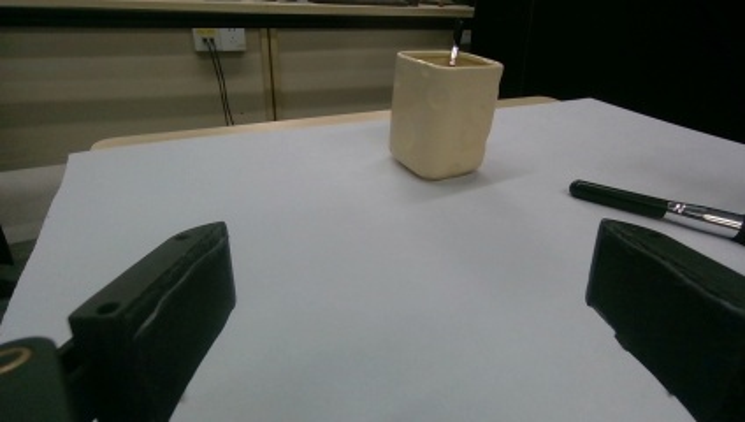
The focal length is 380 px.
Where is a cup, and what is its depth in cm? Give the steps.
Location: (445, 94)
Edges: (439, 178), (449, 66)
Size in the image = √((449 - 439)² + (178 - 66)²) = 112 px
Physical size ≈ 10.3 cm
Distance = focal length × physical size / size in the image = 380 × 10.3 / 112 = 34.9 cm
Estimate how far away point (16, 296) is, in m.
0.223
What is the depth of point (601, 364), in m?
0.202
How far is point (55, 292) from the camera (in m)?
0.225
